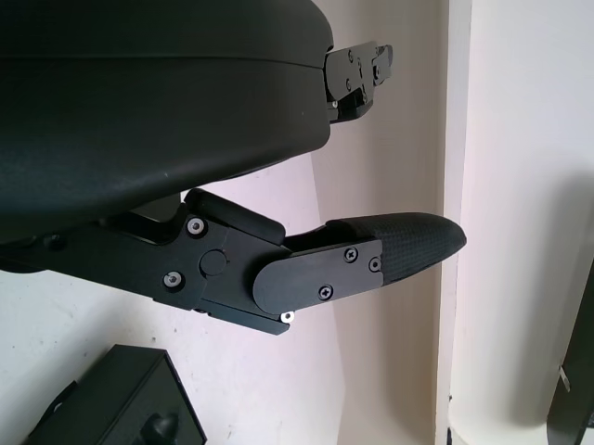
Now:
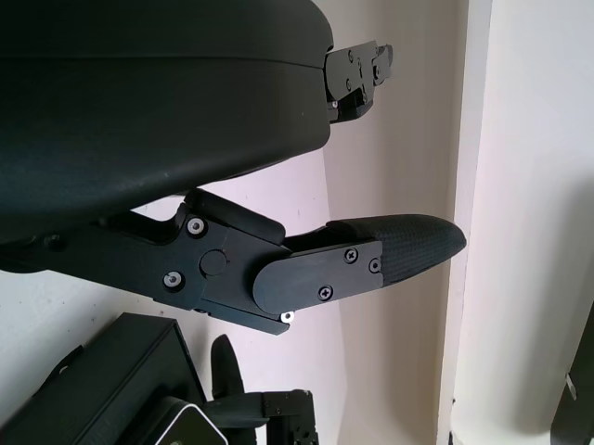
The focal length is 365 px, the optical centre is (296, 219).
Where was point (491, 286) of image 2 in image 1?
[483, 285]
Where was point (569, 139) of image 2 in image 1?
[554, 139]
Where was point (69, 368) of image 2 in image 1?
[63, 404]
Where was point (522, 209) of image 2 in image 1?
[511, 208]
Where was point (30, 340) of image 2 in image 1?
[23, 382]
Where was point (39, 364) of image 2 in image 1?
[33, 404]
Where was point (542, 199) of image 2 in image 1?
[530, 199]
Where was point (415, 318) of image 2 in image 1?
[410, 318]
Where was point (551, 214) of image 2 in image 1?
[539, 213]
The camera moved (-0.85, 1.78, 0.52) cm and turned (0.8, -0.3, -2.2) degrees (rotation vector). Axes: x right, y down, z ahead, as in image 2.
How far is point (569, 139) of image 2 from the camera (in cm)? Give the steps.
Match in image 1: (554, 139)
Lens distortion: small
Without the rotation = (554, 139) rotated by (-0.8, 0.3, 2.2) degrees = (559, 154)
Shift in y = 154 - 139 = 15 px
Pixels from centre = 154 - 219 = -65 px
Depth = (focal length * move down - pixels from centre * move ahead) / shift = (365 * 1.78 - (-65) * 0.52) / 15 = (649.7 - (-33.8)) / 15 = 683.5 / 15 = 45.6 cm
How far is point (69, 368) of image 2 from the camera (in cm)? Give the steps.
Match in image 1: (63, 404)
Lens distortion: small
Without the rotation = (63, 404) rotated by (-0.8, 0.3, 2.2) degrees = (57, 401)
Shift in y = 401 - 368 = 33 px
Pixels from centre = 401 - 219 = 182 px
Depth = (focal length * move down - pixels from centre * move ahead) / shift = (365 * 1.78 - 182 * 0.52) / 33 = (649.7 - 94.64) / 33 = 555.06 / 33 = 16.8 cm
